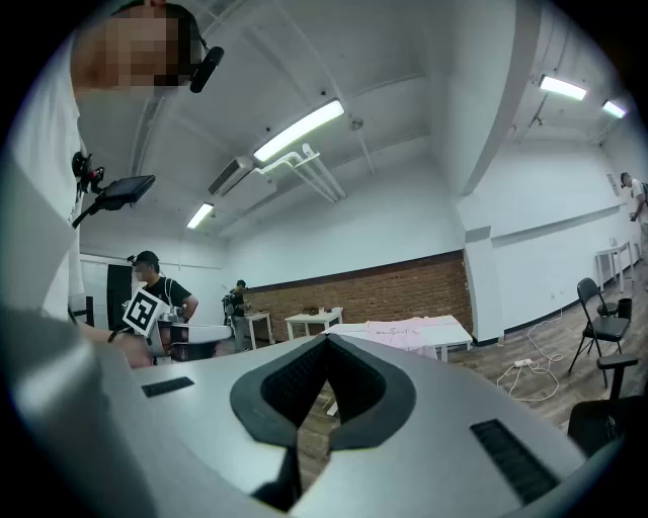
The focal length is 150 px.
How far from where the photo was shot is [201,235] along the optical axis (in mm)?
3653

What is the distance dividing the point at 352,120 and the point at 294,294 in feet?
10.10

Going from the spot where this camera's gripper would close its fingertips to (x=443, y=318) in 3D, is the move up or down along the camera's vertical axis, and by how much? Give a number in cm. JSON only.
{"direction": "down", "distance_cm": 44.4}

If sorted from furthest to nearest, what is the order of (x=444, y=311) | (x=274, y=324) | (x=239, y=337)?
(x=274, y=324) → (x=239, y=337) → (x=444, y=311)

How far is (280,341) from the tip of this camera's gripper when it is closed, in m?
3.73

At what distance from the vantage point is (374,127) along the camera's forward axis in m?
1.75

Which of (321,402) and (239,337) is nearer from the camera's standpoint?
(321,402)

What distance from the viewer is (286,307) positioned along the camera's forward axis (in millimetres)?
3227

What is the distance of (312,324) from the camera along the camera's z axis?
2.88 meters

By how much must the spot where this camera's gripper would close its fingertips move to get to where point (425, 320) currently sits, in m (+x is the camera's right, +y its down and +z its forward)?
(0.887, 0.473, 1.086)

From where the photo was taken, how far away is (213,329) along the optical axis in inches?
8.40

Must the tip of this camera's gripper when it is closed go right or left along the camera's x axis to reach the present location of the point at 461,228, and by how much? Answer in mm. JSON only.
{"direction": "right", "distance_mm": 1837}

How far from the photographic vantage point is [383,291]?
2.36 meters

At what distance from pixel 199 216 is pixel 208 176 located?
32.25 inches

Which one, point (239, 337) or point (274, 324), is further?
point (274, 324)

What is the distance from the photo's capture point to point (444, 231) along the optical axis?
1904 mm

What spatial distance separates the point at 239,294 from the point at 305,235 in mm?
1844

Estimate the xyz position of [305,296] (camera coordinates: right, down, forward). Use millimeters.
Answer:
(-455, 711, 3027)

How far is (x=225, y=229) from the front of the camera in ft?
12.42

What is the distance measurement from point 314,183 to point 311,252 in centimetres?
124.7

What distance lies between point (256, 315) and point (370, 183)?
3.61 metres

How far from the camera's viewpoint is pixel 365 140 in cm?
194.2

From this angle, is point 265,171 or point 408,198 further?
point 408,198

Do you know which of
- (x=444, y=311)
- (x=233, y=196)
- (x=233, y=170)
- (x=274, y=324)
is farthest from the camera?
(x=274, y=324)

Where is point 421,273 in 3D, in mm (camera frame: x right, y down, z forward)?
(1432, 181, 2122)

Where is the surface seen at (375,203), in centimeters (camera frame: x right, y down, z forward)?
(79.5, -97.6, 242.2)

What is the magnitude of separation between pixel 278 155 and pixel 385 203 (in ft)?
6.12
